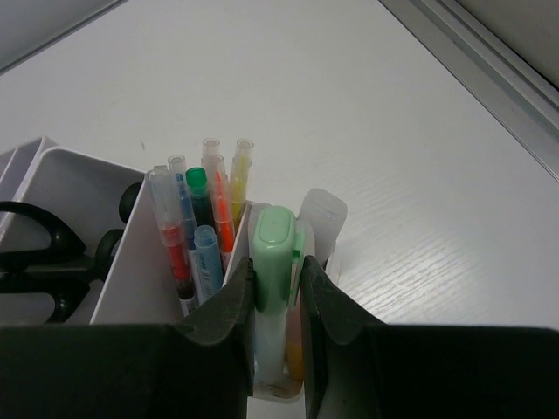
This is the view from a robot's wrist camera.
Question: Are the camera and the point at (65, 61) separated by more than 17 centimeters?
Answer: yes

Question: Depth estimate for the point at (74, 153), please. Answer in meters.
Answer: 0.175 meters

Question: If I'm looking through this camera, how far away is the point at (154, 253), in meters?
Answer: 0.185 meters

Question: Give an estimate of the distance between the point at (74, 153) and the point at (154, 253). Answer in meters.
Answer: 0.065 meters

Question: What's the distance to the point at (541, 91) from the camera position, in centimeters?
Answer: 28.0 centimeters

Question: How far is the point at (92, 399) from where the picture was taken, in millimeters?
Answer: 30 millimeters

